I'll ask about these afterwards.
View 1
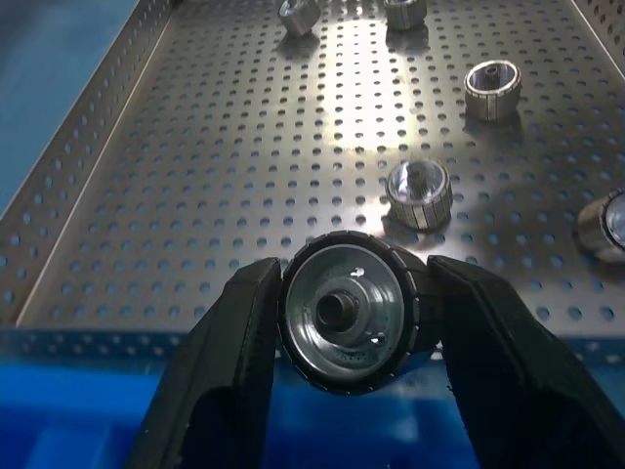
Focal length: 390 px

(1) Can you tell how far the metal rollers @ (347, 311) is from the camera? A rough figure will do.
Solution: Estimated at 4 inches.
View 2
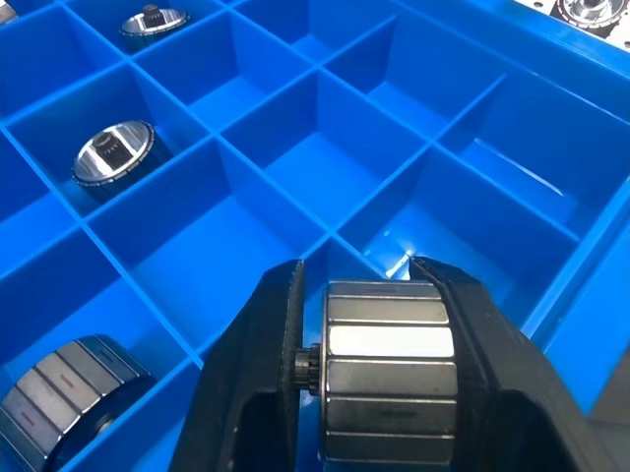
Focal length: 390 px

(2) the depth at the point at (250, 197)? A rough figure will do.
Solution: About 6 inches.
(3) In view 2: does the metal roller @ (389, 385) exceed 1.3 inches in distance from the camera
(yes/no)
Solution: yes
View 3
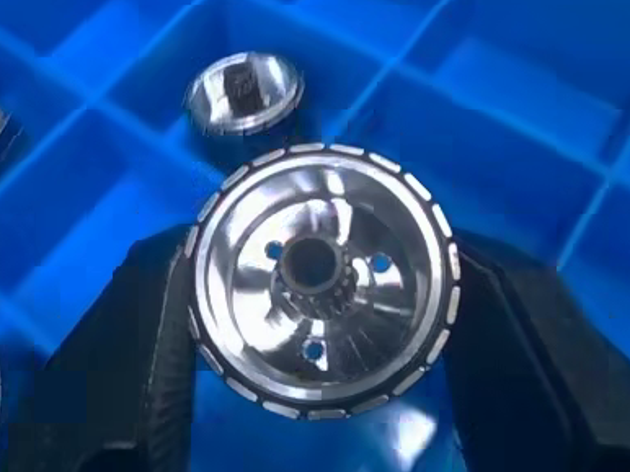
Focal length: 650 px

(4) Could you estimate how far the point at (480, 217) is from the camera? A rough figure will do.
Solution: Estimated at 7 inches.
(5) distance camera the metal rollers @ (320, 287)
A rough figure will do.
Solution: Maybe 4 inches.
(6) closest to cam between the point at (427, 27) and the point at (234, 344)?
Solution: The point at (234, 344) is the nearer one.
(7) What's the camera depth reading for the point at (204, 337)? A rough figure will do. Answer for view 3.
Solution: The depth is 4 inches.
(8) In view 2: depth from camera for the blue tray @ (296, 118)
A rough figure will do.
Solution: It's roughly 6 inches from the lens.
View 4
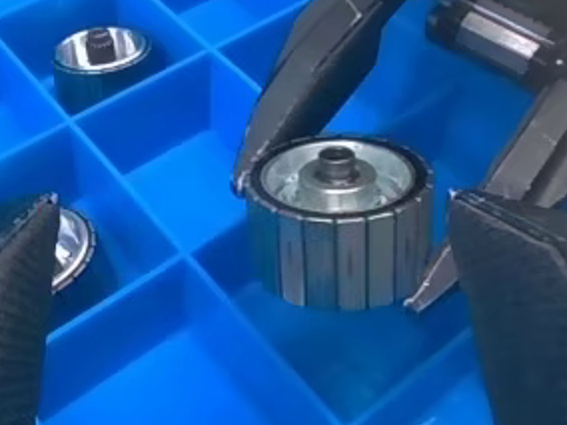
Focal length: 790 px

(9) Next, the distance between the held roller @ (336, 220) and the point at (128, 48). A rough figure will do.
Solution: That's roughly 5 inches.
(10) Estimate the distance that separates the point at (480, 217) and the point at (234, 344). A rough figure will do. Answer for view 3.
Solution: My estimate is 4 inches.
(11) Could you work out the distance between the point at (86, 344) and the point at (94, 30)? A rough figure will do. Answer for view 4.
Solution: Roughly 4 inches in a straight line.
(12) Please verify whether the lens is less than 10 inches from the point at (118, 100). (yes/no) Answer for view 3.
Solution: yes
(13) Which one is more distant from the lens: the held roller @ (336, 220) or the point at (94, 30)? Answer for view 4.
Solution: Farther: the point at (94, 30)
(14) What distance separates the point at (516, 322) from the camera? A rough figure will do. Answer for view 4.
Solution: It's about 4 inches away.
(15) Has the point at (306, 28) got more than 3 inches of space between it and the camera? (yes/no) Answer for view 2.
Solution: yes
